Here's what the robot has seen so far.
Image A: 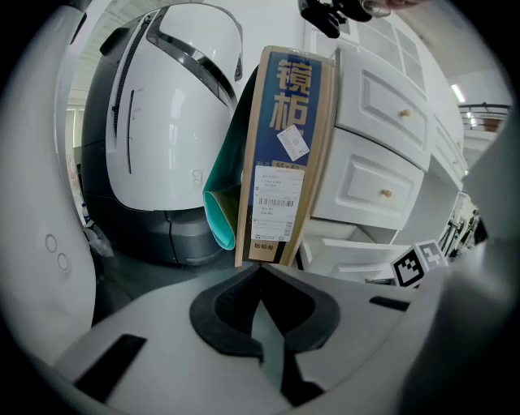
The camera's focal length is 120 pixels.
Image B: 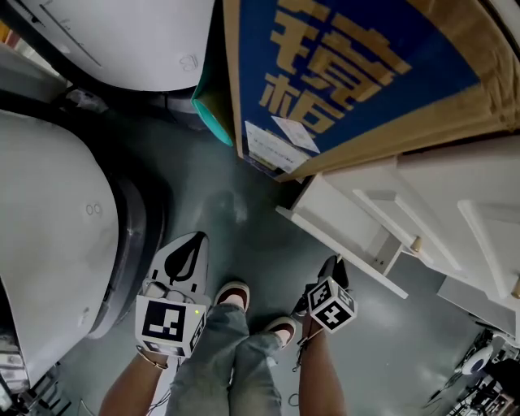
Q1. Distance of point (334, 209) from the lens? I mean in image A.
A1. 28.0 centimeters

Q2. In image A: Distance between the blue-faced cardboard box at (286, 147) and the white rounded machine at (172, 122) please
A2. 28.1 centimeters

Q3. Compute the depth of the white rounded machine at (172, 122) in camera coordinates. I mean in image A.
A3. 22.8 centimeters

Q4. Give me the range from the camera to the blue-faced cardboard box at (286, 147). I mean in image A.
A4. 22.0 centimeters

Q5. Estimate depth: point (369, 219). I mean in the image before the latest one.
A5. 28.2 centimeters

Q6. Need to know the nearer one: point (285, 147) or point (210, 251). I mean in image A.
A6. point (285, 147)

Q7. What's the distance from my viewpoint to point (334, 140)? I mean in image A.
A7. 22.1 centimeters

